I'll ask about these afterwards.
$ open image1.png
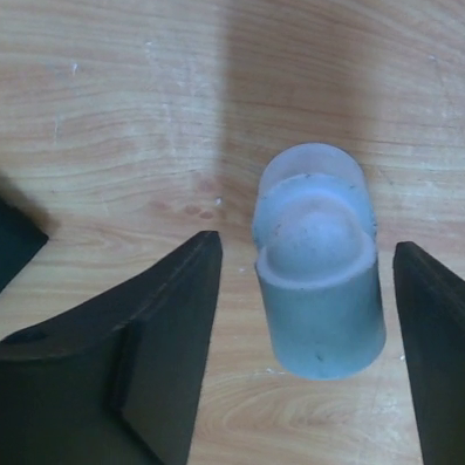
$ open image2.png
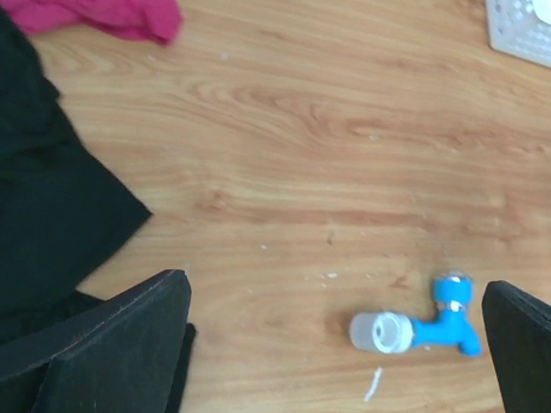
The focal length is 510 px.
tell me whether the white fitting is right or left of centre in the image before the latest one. right
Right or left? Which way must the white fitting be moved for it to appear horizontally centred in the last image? left
